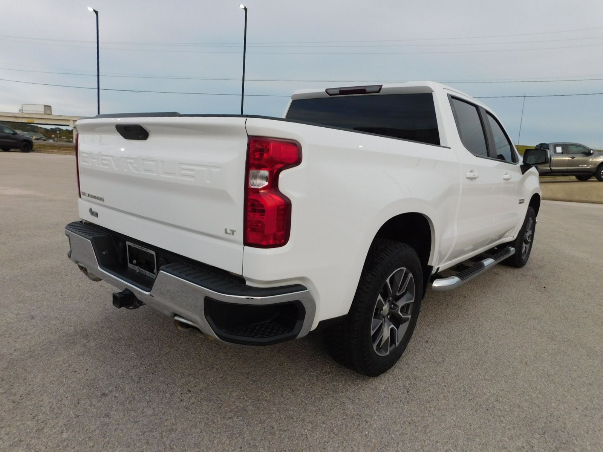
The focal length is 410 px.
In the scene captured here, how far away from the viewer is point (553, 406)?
2.38 m

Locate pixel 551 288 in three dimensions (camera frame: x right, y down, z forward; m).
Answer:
(2.83, 0.71, 4.61)

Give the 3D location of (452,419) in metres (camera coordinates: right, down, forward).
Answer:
(0.83, 1.06, 2.22)

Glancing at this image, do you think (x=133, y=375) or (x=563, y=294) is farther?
(x=563, y=294)

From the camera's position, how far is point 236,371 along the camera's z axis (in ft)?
8.46

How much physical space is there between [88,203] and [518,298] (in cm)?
408

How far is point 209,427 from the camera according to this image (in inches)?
81.5

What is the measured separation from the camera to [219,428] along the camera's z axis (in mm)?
2068

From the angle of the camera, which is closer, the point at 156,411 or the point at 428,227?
the point at 156,411

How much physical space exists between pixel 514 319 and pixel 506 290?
0.90 m

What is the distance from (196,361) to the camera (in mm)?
2662

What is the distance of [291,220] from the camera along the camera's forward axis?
180 cm

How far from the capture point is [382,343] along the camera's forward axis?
2.57m

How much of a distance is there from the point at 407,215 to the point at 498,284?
2642 mm

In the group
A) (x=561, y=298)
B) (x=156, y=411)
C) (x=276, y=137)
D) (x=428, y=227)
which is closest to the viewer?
(x=276, y=137)

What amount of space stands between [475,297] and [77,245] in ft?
11.9

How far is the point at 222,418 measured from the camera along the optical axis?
7.04 ft

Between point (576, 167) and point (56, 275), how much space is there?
75.4 feet

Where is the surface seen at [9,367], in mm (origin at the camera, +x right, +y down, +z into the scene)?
(-1778, 863, 2484)

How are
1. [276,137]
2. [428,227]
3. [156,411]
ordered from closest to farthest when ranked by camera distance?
[276,137] < [156,411] < [428,227]

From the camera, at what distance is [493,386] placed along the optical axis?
101 inches

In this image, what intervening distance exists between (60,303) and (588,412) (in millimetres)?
3870

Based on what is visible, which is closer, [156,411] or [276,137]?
[276,137]
